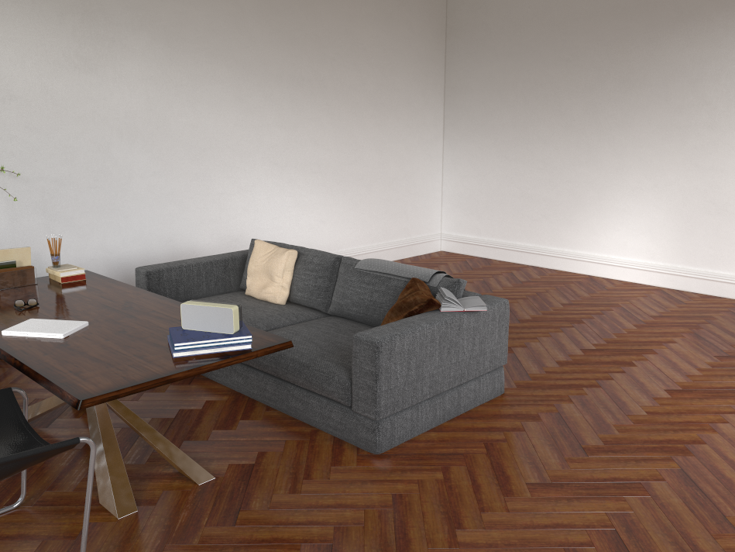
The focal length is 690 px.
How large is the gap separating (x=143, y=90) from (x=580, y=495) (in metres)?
4.95

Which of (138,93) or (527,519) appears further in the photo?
(138,93)

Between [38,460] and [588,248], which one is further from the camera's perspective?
[588,248]

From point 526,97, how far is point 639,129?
1.46m

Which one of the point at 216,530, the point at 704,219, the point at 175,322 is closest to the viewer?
the point at 216,530

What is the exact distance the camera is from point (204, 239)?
22.4ft

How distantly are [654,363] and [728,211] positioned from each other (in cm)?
266

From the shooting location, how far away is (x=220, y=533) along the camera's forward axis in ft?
9.83

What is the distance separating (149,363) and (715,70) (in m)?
6.26

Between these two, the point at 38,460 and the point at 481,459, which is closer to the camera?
the point at 38,460

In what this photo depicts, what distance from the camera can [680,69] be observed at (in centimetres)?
698

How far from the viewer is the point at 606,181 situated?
25.3 ft

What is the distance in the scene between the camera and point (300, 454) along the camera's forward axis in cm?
370

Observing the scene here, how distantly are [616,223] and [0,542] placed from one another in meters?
6.69

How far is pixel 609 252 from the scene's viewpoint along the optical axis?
7.81 meters

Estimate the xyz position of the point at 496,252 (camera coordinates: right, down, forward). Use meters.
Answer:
(1.66, -0.30, 8.88)

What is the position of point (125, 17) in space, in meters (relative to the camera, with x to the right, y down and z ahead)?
(-2.07, -2.21, 5.93)

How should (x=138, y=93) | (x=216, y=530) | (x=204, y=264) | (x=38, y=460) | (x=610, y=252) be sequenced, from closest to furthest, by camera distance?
(x=38, y=460)
(x=216, y=530)
(x=204, y=264)
(x=138, y=93)
(x=610, y=252)

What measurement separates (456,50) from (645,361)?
5.22 metres

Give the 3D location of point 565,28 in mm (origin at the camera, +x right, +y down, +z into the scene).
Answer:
(2236, -2789, 7772)

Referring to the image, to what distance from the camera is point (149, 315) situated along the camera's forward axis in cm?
365

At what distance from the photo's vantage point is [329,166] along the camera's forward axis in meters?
7.85

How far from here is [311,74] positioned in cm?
746
